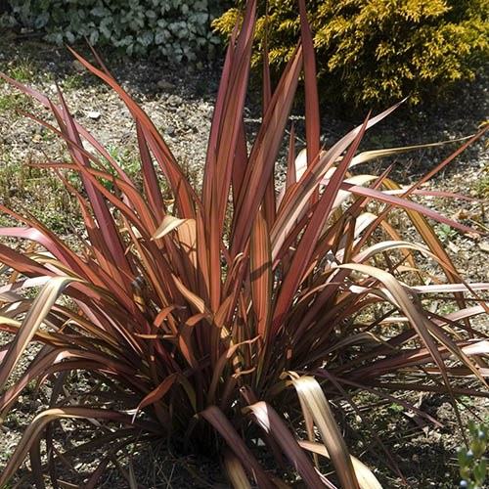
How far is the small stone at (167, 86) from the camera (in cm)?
487.1
